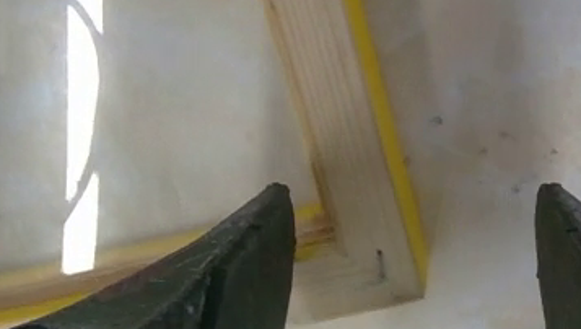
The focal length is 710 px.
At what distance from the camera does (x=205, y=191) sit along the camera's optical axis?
17.4cm

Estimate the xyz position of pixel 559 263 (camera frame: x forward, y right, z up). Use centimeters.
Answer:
(11.8, 4.7, -1.7)

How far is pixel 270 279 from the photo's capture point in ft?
0.42

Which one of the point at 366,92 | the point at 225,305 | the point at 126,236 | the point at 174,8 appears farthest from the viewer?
the point at 126,236

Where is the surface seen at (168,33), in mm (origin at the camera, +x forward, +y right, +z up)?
(163, -26, 29)

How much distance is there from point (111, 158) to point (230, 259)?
3.11 inches

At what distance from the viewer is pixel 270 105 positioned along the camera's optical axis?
0.16 meters

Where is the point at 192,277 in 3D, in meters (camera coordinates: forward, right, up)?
(0.098, -0.012, -0.015)

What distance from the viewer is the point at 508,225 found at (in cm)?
16.0

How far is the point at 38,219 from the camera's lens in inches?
7.29

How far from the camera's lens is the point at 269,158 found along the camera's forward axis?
168mm

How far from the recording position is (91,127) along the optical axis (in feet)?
0.57

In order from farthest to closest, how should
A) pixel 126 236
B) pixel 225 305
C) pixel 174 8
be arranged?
pixel 126 236, pixel 174 8, pixel 225 305

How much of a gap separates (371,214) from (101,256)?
72mm

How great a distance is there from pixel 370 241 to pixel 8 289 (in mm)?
96

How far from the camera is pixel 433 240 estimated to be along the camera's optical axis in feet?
0.54

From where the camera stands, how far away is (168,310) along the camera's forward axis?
0.288 feet

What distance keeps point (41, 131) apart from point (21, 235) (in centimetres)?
2.8

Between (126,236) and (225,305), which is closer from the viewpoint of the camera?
(225,305)

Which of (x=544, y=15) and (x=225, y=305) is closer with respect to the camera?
(x=225, y=305)

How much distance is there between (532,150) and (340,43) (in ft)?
0.17

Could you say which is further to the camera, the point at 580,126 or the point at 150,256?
the point at 150,256
